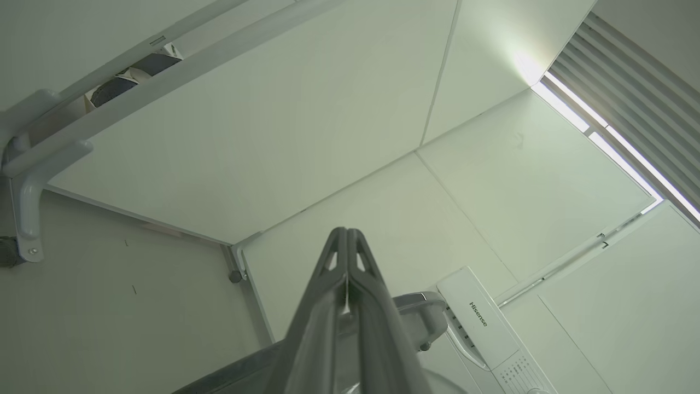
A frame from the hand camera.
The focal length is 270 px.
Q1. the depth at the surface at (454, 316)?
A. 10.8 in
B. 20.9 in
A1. B

